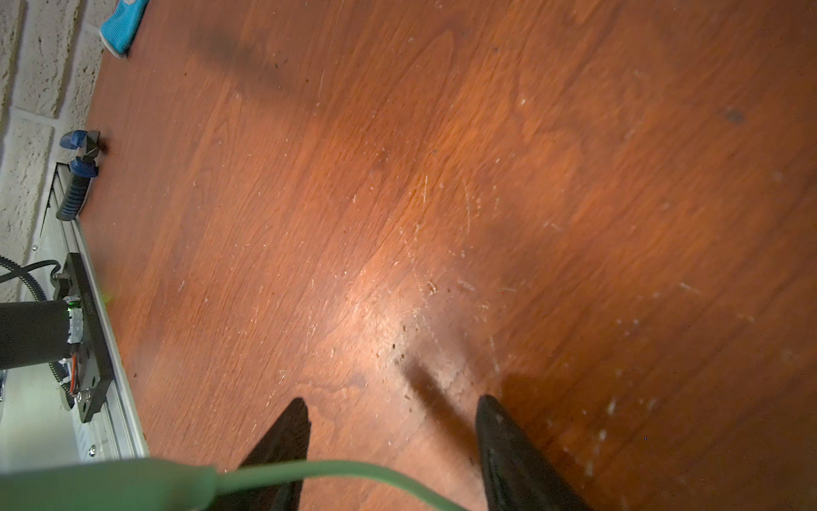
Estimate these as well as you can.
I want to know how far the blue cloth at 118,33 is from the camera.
~32.9 cm

